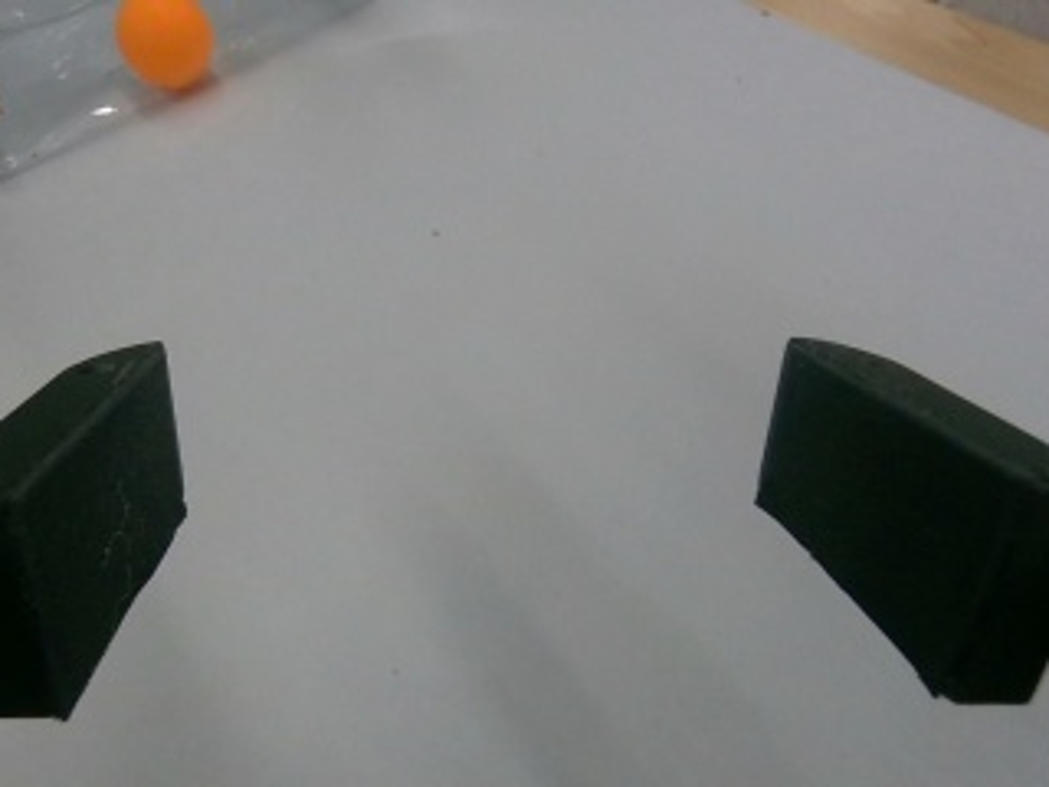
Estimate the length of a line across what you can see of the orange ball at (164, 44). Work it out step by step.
Real size ≈ 3.8 cm
Edges: (119, 44), (211, 44)
Size in pixels = 211 - 119 = 92 px
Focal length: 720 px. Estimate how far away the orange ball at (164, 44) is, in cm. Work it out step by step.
Depth = focal length × real size / size in pixels = 720 × 3.8 / 92 = 29.7 cm
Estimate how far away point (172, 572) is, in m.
0.192
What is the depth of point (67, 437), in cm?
7.4
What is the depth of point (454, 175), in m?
0.277
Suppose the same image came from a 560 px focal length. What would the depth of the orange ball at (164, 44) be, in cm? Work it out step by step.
Depth = focal length × real size / size in pixels = 560 × 3.8 / 92 = 23.1 cm
